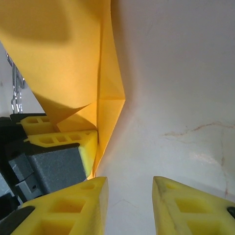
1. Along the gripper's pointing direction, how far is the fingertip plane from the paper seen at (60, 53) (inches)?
about 2.4 in
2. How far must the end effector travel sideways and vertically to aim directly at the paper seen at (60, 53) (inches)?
1.8 in left, 2.1 in up
